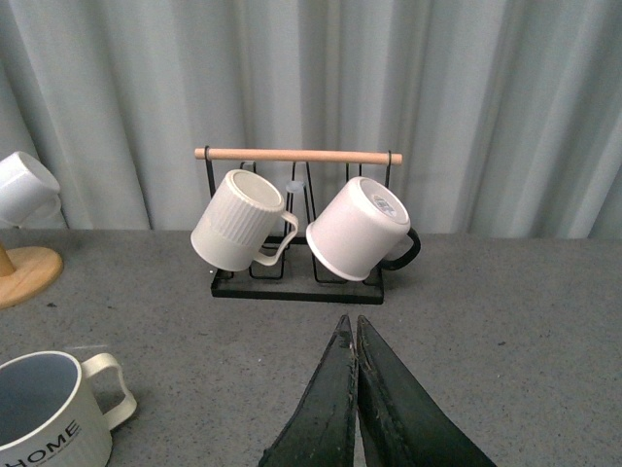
**Question:** Give the depth of the surface at (91, 252) relative to the camera. In mm, please. Reply in plain English.
**Answer:** Roughly 595 mm.

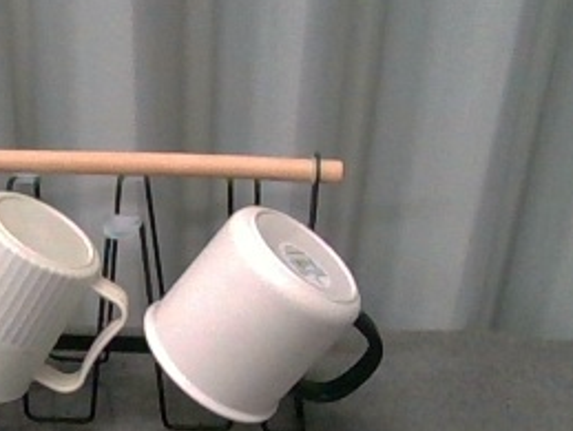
**Question:** Give the depth of the surface at (339, 1) relative to the camera. In mm, please. Reply in plain English.
**Answer:** Roughly 616 mm.

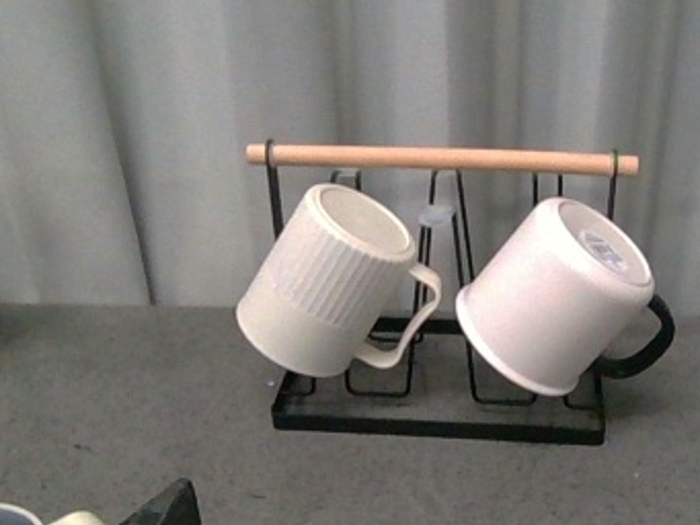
**Question:** Give the depth of the surface at (698, 327) relative to the camera. In mm, please. Reply in plain English.
**Answer:** Roughly 647 mm.

